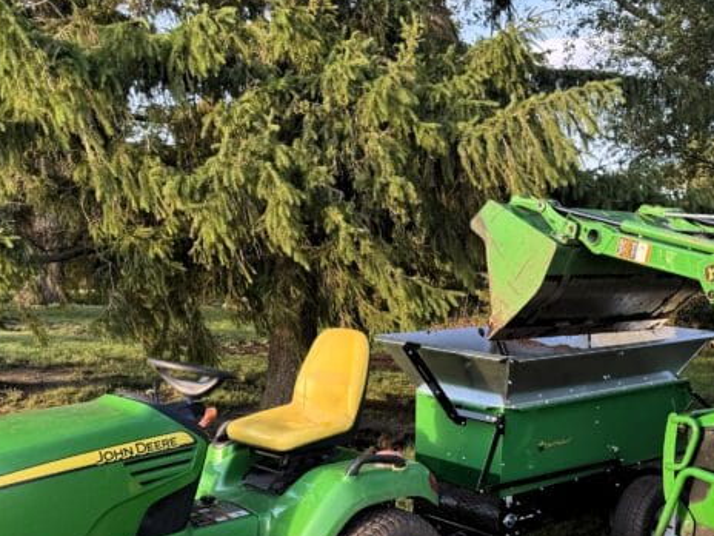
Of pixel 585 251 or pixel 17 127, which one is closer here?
pixel 585 251

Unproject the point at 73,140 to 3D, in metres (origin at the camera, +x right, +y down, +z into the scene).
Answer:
(-1.90, -0.84, 6.27)

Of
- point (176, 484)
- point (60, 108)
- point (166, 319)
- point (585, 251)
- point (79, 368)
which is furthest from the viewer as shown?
point (79, 368)

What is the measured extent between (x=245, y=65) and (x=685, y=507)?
417 centimetres

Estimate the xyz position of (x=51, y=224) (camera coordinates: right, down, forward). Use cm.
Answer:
(-241, -34, 734)

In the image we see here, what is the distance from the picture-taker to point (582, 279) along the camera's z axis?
4680 millimetres

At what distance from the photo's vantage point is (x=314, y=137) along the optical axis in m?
6.14

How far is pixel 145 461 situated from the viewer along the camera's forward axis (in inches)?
133

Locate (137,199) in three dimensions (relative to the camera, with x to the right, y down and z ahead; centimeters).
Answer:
(-144, -44, 608)

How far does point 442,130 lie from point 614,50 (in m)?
7.49

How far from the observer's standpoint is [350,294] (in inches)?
260

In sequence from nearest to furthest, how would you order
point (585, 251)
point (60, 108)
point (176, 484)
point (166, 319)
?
point (176, 484) → point (585, 251) → point (60, 108) → point (166, 319)

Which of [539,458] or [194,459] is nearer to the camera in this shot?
[194,459]

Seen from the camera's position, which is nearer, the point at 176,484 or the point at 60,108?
the point at 176,484

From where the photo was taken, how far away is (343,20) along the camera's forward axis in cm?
778

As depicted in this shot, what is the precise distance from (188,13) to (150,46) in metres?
0.85

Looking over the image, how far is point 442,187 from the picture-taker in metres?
6.42

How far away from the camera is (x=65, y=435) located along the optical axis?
3.27 metres

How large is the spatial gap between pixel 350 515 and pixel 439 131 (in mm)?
3013

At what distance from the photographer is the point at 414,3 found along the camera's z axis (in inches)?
302

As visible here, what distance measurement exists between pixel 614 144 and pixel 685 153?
3541 millimetres

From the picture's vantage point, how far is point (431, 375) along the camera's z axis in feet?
16.7

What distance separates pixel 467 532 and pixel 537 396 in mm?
836
